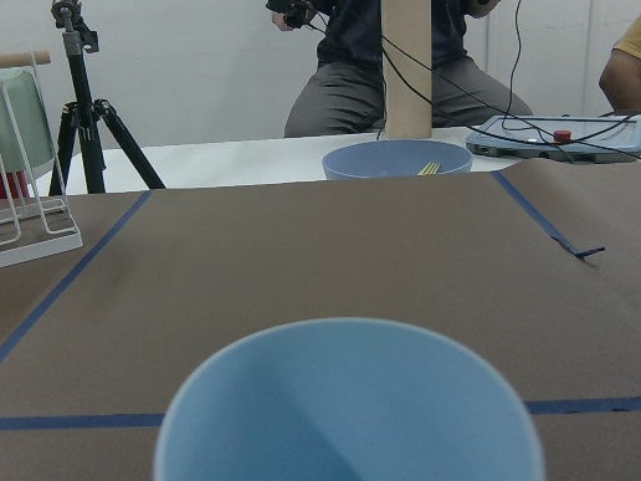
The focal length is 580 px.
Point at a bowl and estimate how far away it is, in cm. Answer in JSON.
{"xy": [386, 157], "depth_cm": 85.2}
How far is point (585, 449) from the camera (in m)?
0.26
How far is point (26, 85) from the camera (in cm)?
52.9
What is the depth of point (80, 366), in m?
0.35
